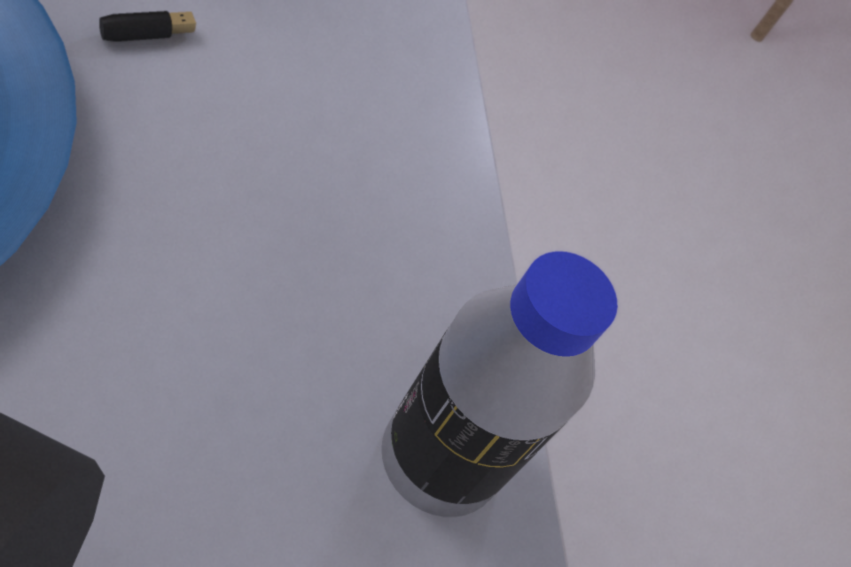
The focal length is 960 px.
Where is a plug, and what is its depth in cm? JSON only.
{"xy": [145, 25], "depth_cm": 45.2}
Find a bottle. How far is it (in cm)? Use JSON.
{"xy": [499, 385], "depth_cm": 30.0}
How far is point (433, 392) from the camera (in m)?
0.33
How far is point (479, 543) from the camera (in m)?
0.37
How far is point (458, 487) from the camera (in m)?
0.35
